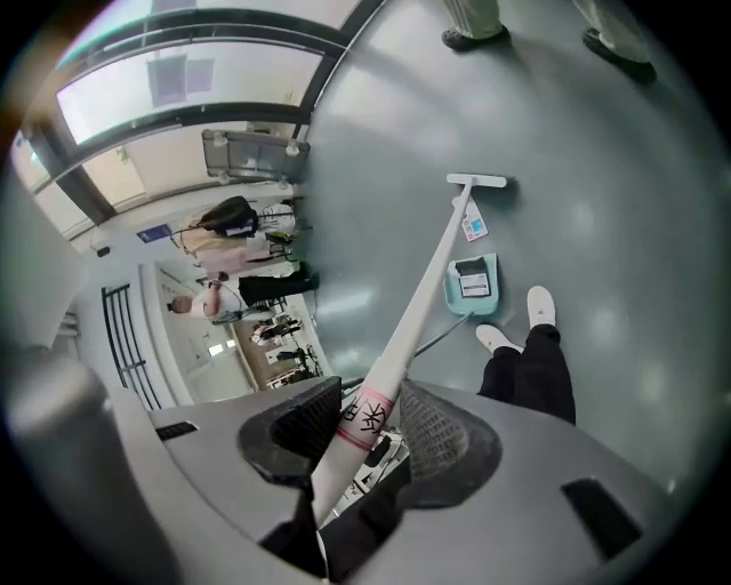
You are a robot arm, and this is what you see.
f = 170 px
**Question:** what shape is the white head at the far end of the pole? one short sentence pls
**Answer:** It's a long, narrow bar set crosswise to the pole.

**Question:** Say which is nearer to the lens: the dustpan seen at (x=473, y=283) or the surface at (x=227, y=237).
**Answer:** dustpan seen at (x=473, y=283)

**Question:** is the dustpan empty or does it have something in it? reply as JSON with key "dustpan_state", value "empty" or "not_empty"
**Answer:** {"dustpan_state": "not_empty"}

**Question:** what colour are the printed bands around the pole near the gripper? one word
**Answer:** Red

